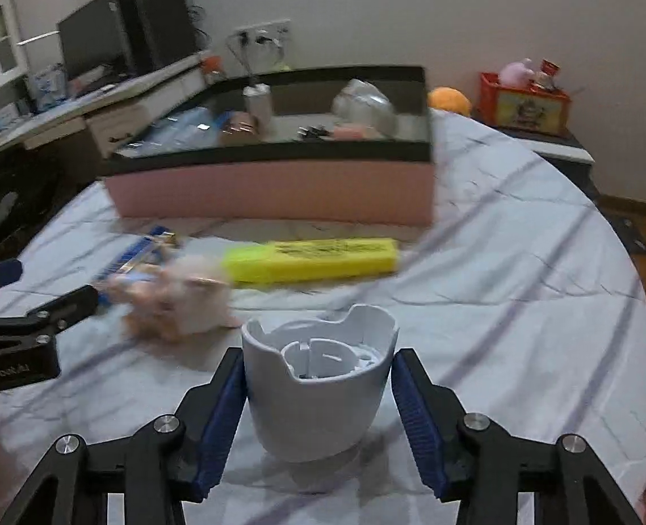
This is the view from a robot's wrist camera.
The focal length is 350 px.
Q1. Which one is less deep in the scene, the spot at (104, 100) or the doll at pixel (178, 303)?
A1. doll at pixel (178, 303)

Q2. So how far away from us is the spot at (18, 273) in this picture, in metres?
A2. 0.19

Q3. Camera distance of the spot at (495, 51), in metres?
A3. 1.01

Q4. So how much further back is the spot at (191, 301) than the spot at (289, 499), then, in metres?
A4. 0.05

